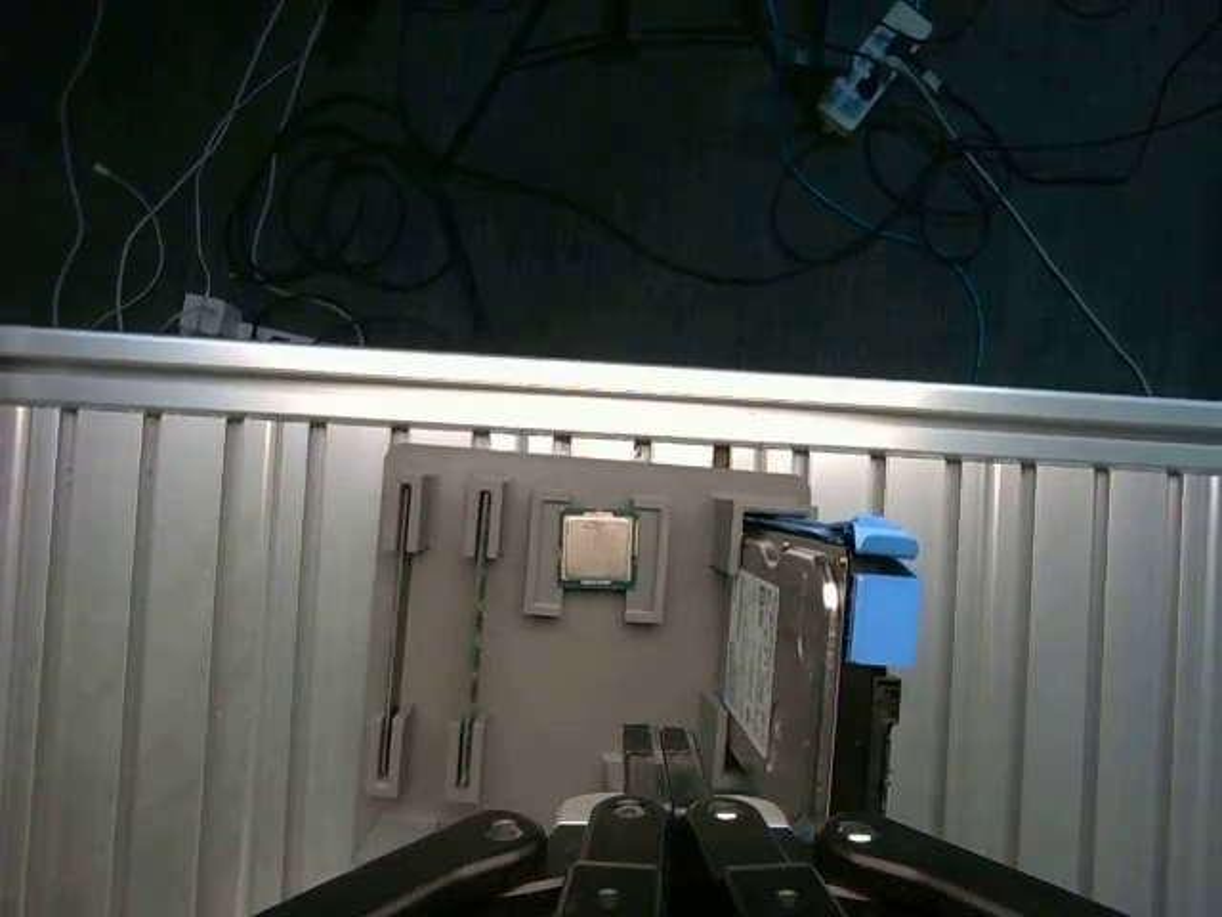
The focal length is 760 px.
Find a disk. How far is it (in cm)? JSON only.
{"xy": [770, 658], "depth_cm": 27.3}
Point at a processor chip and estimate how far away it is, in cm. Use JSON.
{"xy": [594, 553], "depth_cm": 35.2}
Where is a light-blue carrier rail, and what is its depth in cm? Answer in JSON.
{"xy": [879, 597], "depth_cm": 21.6}
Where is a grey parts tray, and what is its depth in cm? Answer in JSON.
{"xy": [440, 650], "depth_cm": 35.9}
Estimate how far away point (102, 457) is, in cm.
36.1
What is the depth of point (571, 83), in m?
1.217
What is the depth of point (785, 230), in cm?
122.8
